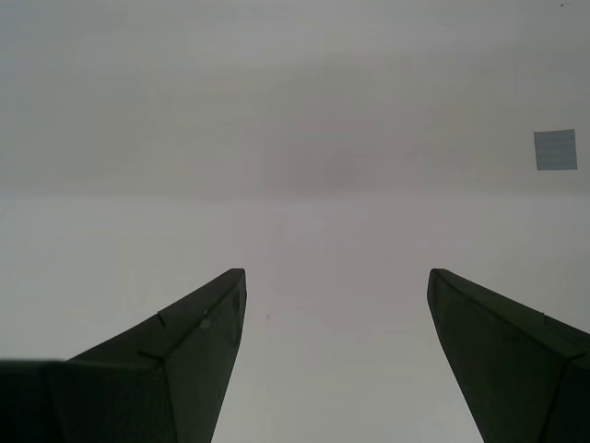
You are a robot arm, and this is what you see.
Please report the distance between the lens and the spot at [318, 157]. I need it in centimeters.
22.3cm.
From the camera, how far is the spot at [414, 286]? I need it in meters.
0.210m.
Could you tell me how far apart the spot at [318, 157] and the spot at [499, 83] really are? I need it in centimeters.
12.0cm.
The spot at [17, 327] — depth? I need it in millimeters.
220mm.
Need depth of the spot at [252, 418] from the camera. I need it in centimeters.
20.7cm.
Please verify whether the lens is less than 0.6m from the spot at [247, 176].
Yes.
